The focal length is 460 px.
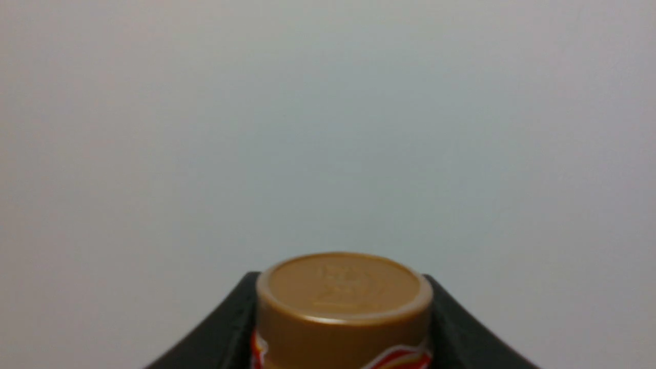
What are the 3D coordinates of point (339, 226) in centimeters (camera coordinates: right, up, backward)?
(0.7, -2.7, -33.9)

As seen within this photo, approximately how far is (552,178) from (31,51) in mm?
389

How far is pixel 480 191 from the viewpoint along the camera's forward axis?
33.1 cm

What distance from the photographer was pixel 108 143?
34.6cm

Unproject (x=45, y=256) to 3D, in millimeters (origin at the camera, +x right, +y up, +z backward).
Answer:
(-221, -52, -362)

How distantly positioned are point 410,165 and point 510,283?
12.0 cm

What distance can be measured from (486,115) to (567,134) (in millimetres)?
58

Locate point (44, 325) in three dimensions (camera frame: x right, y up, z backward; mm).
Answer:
(-227, -108, -369)

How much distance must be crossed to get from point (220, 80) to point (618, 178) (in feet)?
0.96

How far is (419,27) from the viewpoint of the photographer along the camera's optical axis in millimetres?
312

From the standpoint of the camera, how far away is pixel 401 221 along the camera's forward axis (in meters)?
0.33

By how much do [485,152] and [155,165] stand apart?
9.42 inches

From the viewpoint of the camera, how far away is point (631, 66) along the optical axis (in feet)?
1.02

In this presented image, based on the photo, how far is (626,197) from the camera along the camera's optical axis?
0.33 meters

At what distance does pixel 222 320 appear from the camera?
8.9 centimetres

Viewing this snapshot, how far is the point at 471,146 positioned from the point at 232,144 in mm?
171

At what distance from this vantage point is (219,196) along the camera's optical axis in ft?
1.13

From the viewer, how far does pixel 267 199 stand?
13.43 inches
